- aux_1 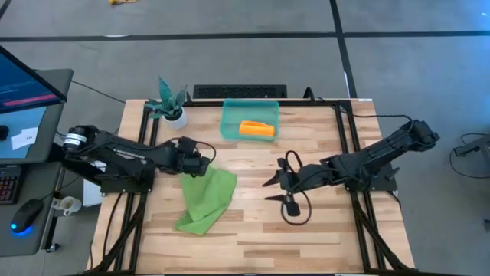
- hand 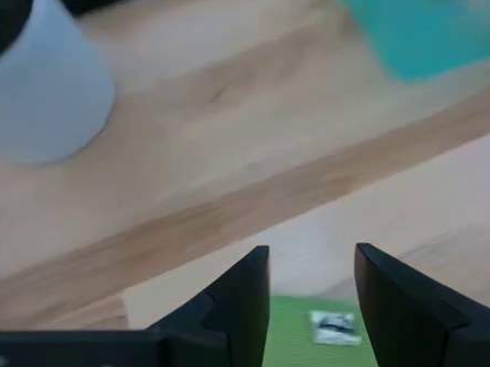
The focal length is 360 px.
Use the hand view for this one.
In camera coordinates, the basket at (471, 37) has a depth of 22.4 cm.
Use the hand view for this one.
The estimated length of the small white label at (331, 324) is 2.1 cm.
